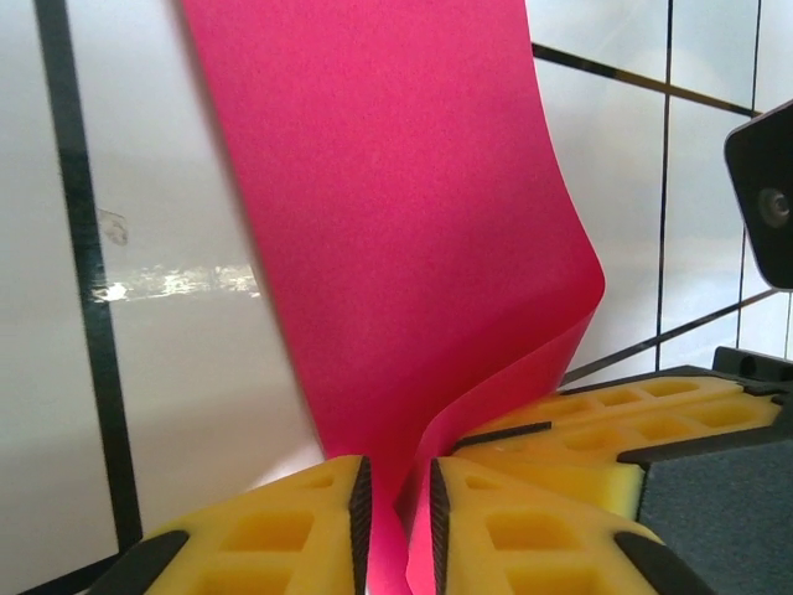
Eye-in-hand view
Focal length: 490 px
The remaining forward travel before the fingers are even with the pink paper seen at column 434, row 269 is 4.1 cm.
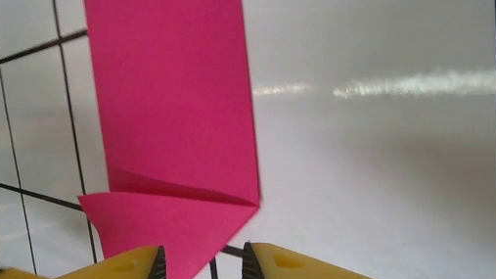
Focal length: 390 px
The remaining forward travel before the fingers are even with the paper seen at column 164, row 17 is 9.2 cm.
